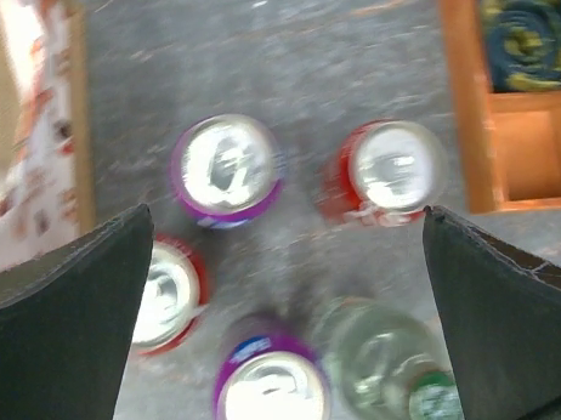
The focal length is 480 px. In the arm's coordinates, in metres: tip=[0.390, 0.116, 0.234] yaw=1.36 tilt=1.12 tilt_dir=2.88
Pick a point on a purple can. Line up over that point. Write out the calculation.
Purple can: pixel (226, 160)
Where the gripper would land: (254, 255)
Error right in the image ~ -0.022 m
Error up in the image ~ 0.045 m
Image right, in the arm's axes = (cos(yaw), sin(yaw)) = (cos(1.36), sin(1.36)) = (0.209, 0.978)
Image up, in the arm's axes = (-sin(yaw), cos(yaw)) = (-0.978, 0.209)
Move = error right * image right + error up * image up = -0.022 * (0.209, 0.978) + 0.045 * (-0.978, 0.209) = (-0.049, -0.012) m
Target = tip + move = (0.390, 0.116) + (-0.049, -0.012) = (0.341, 0.104) m
Distance to move = sqrt((-0.049)**2 + (-0.012)**2) = 0.050 m
Lined up before moving (within 0.02 m)? 0.050 >= 0.02, so no
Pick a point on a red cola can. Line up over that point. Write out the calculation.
Red cola can: pixel (385, 174)
Where the gripper would land: (254, 255)
Error right in the image ~ 0.068 m
Error up in the image ~ 0.041 m
Image right, in the arm's axes = (cos(yaw), sin(yaw)) = (cos(1.36), sin(1.36)) = (0.209, 0.978)
Image up, in the arm's axes = (-sin(yaw), cos(yaw)) = (-0.978, 0.209)
Move = error right * image right + error up * image up = 0.068 * (0.209, 0.978) + 0.041 * (-0.978, 0.209) = (-0.026, 0.075) m
Target = tip + move = (0.390, 0.116) + (-0.026, 0.075) = (0.364, 0.191) m
Distance to move = sqrt((-0.026)**2 + 0.075**2) = 0.079 m
Lined up before moving (within 0.02 m)? 0.079 >= 0.02, so no
